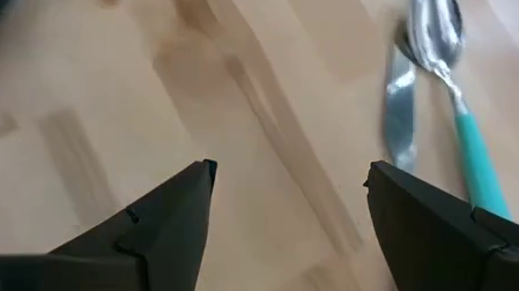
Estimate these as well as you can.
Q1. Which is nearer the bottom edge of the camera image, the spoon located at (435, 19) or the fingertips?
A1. The fingertips

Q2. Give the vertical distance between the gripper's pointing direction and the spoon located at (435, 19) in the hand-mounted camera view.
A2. Up: 1.2 inches

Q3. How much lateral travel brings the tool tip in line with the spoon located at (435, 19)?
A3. Right: 3.8 inches

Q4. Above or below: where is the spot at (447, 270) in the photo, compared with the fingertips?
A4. Below

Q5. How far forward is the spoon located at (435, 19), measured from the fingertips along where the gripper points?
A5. 5.7 inches

